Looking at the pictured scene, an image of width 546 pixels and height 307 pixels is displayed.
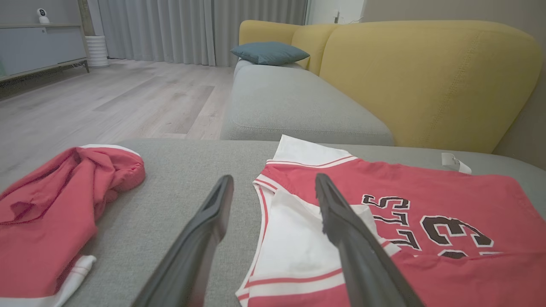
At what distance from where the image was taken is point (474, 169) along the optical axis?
1.340 ft

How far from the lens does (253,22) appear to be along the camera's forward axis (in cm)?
250.9

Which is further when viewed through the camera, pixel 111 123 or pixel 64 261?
pixel 111 123

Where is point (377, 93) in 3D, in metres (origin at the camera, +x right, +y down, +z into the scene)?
(0.421, -0.281, 0.837)

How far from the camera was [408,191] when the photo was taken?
0.309 meters

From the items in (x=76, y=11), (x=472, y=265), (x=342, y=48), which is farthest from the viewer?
(x=76, y=11)

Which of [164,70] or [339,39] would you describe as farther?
[164,70]

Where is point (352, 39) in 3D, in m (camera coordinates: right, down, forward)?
(0.417, -0.653, 1.088)

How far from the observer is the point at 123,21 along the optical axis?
9.755ft

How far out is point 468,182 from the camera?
0.345 metres

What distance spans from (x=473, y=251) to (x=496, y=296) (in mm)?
58

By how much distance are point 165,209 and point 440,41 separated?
80.6 cm

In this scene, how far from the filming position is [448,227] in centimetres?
25.1

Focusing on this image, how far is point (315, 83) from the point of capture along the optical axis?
1.110 m

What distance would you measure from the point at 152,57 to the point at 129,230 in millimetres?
3940

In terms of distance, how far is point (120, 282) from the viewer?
0.179m

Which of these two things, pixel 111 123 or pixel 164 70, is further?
pixel 164 70

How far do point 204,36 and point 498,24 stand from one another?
3549 mm

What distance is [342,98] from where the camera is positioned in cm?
89.8

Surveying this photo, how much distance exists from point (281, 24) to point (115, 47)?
2.615 m

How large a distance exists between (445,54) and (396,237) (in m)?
0.606

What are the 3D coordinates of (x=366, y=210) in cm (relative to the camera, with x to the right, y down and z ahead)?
(10.9, 5.6, 24.3)

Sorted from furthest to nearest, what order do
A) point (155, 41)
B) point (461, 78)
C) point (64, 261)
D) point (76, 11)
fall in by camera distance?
1. point (155, 41)
2. point (76, 11)
3. point (461, 78)
4. point (64, 261)
